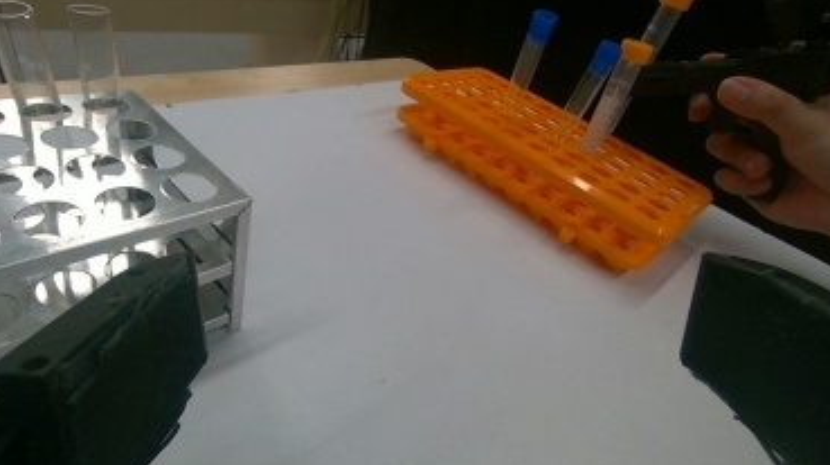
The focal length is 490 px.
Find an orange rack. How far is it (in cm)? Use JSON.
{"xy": [615, 201], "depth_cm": 32.3}
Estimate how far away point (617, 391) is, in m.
0.259
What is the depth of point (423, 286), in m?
0.288
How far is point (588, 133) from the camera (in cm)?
37.1
